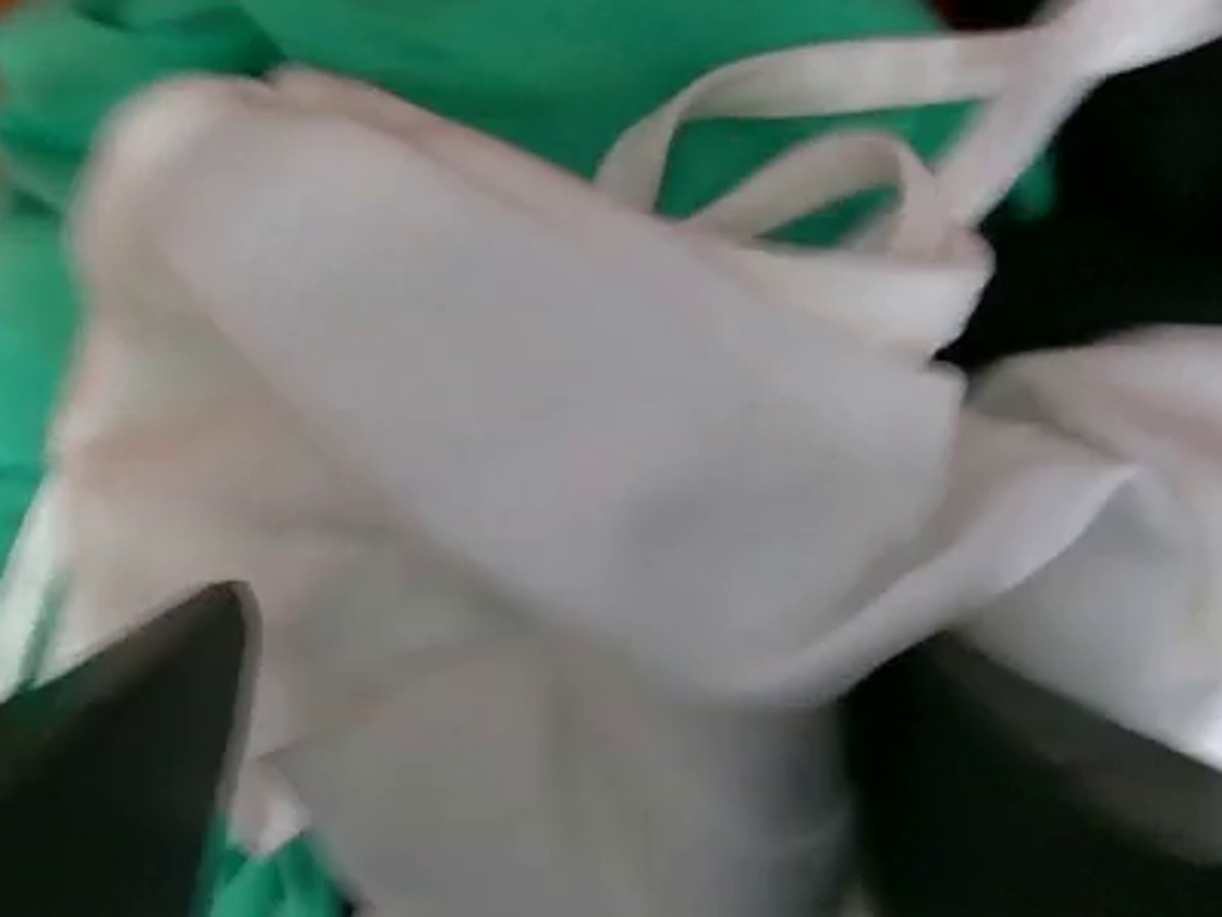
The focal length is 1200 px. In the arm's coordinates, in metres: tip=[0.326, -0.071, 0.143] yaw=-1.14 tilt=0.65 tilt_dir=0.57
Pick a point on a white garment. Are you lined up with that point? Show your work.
White garment: at (484, 429)
Going straight down, the gripper lands at: (536, 614)
Offset right in the image ≈ -0.003 m
Offset up in the image ≈ 0.028 m
Image right, in the arm's axes = (cos(yaw), sin(yaw)) = (cos(-1.14), sin(-1.14)) = (0.418, -0.909)
Image up, in the arm's axes = (-sin(yaw), cos(yaw)) = (0.909, 0.418)
Move = offset right * image right + offset up * image up = -0.003 * (0.418, -0.909) + 0.028 * (0.909, 0.418) = (0.024, 0.014) m
Goal = tip + move = (0.326, -0.071) + (0.024, 0.014) = (0.350, -0.057) m
Length of the move = sqrt(0.024^2 + 0.014^2) = 0.028 m
Lined up (within 0.02 m)? 0.028 >= 0.02, so no
